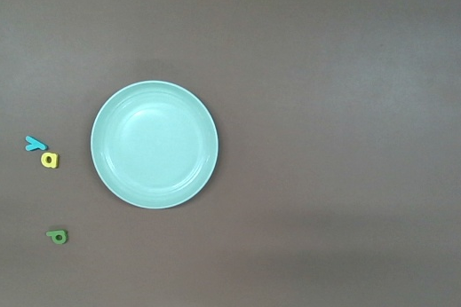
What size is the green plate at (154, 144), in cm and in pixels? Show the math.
True span ≈ 20.1 cm
Edges: (154, 81), (154, 208)
Apparent span = 208 - 81 = 127 px
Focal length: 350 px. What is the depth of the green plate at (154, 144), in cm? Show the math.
Distance from the camera = focal length · true span / apparent span = 350 · 20.1 / 127 = 55.4 cm
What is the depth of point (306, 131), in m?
0.553
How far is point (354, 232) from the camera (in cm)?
58.5
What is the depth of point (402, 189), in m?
0.569
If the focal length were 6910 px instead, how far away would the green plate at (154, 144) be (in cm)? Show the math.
Distance from the camera = focal length · true span / apparent span = 6910 · 20.1 / 127 = 1093.6 cm
